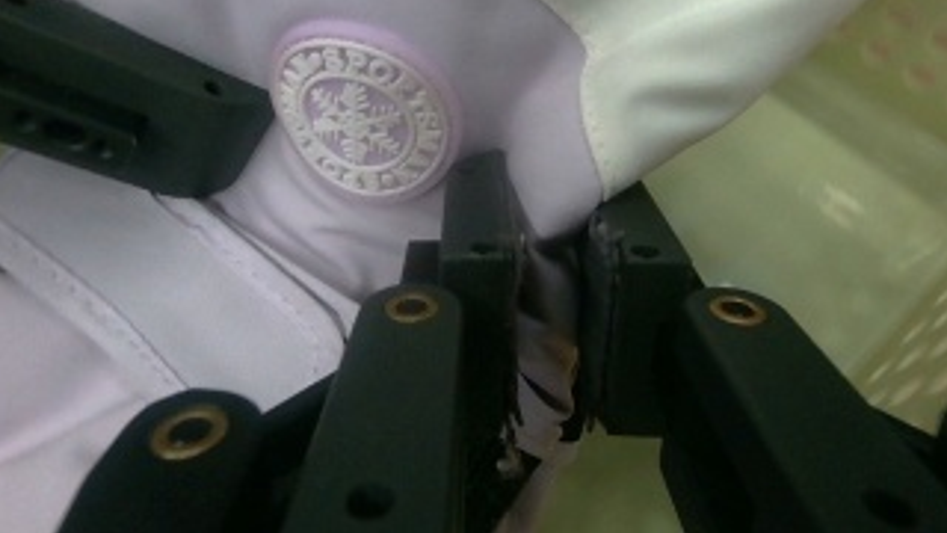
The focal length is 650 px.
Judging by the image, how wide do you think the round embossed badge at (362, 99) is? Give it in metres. About 0.026 metres
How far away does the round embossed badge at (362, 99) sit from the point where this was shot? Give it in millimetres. About 82 millimetres
